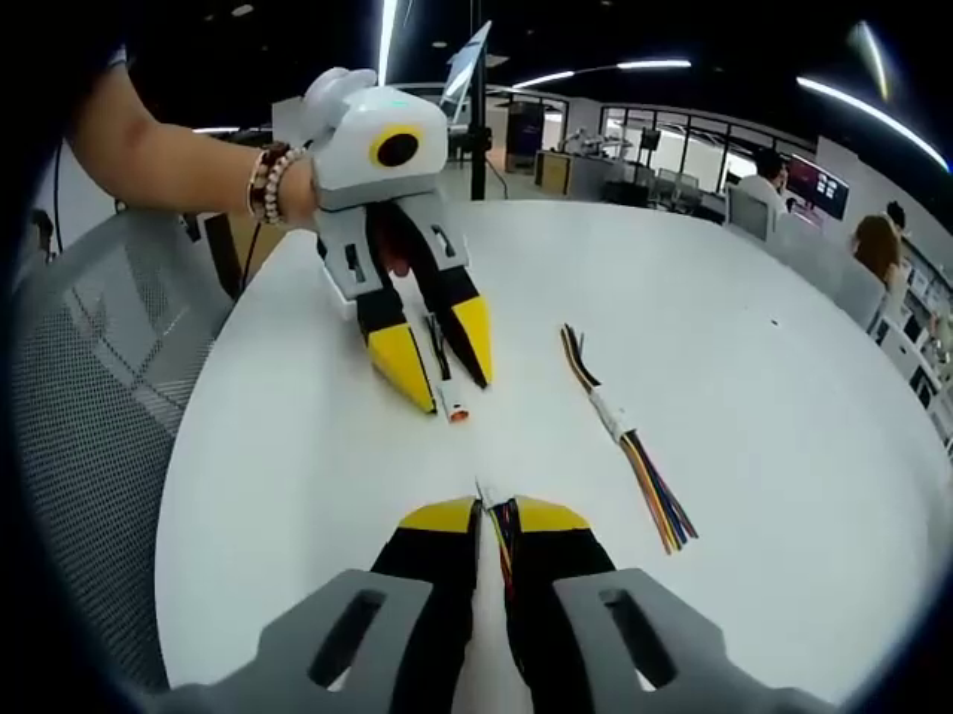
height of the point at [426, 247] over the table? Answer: It's 6.5 centimeters up.
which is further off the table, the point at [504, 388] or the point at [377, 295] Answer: It's the point at [377, 295].
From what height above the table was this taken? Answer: It's 12.7 centimeters up.
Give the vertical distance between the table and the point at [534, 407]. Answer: It's 0.0 centimeters up.
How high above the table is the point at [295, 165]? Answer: It's 12.5 centimeters up.
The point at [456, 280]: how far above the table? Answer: Its height is 4.9 centimeters.
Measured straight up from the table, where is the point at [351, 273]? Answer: It's 6.2 centimeters up.
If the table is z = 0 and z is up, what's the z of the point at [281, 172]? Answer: It's 12.3 centimeters up.
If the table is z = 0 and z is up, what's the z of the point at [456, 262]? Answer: It's 5.7 centimeters up.
